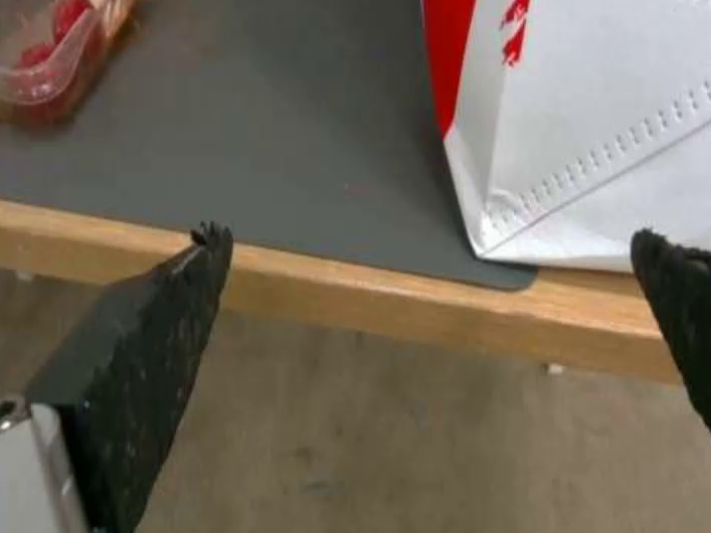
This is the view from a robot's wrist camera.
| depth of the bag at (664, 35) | 15.3 cm |
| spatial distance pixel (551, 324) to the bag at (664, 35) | 9.1 cm |
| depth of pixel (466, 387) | 109.6 cm |
